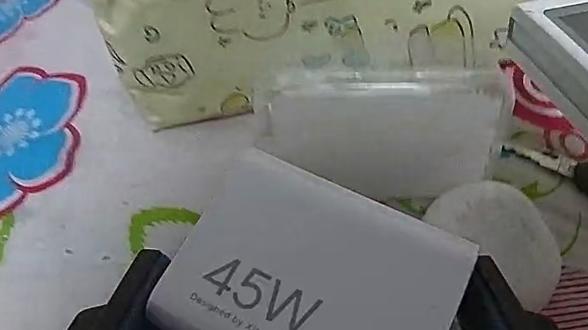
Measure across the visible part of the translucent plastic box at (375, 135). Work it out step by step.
Physical size ≈ 8.6 cm
Endpoints: (256, 135), (505, 135)
Apparent size = 505 - 256 = 249 px
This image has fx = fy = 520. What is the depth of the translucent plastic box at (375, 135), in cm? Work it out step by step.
Distance from the camera = focal length × physical size / apparent size = 520 × 8.6 / 249 = 18.0 cm
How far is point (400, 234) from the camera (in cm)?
10.3
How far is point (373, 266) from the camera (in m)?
0.099
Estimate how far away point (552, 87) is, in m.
0.136
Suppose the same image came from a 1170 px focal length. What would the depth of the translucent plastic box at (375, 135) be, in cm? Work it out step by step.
Distance from the camera = focal length × physical size / apparent size = 1170 × 8.6 / 249 = 40.4 cm
